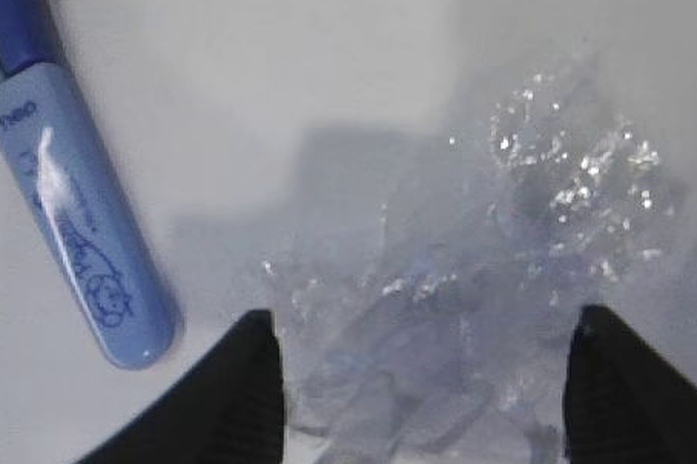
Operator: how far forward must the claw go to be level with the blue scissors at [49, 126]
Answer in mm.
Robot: 54 millimetres
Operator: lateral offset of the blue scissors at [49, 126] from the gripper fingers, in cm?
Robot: left 7.8 centimetres
